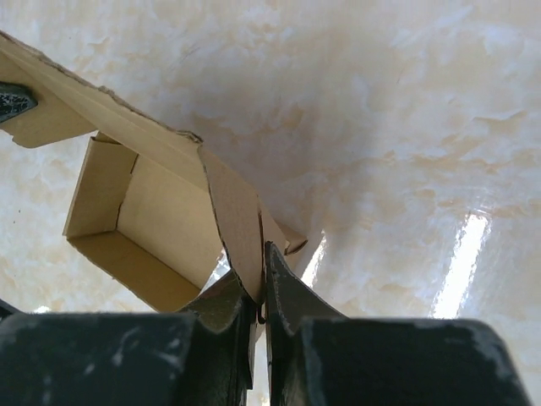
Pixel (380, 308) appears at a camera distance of 24.0 cm.
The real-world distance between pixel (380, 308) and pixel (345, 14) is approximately 21.6 cm.
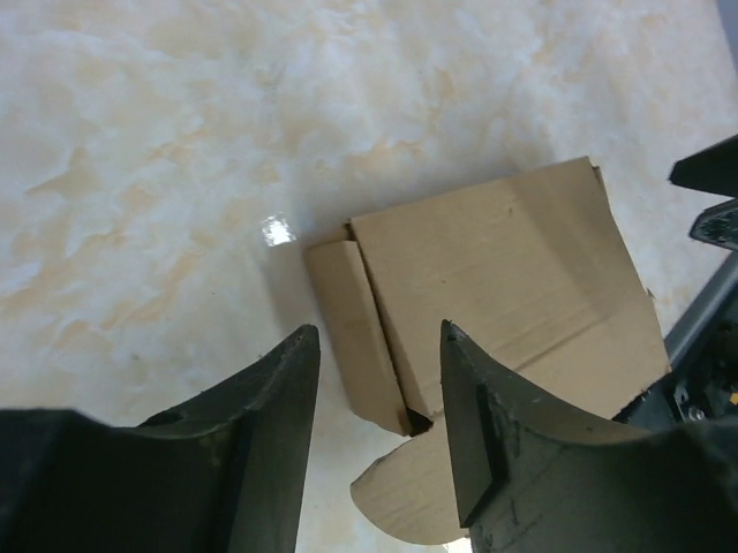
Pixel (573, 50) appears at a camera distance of 35.7 cm.
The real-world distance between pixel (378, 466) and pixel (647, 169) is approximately 37.5 cm.
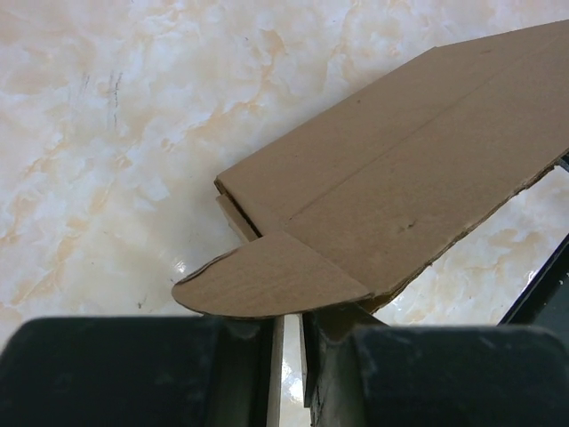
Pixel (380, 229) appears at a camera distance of 10.3 cm.
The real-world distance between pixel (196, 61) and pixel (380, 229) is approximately 19.4 cm.
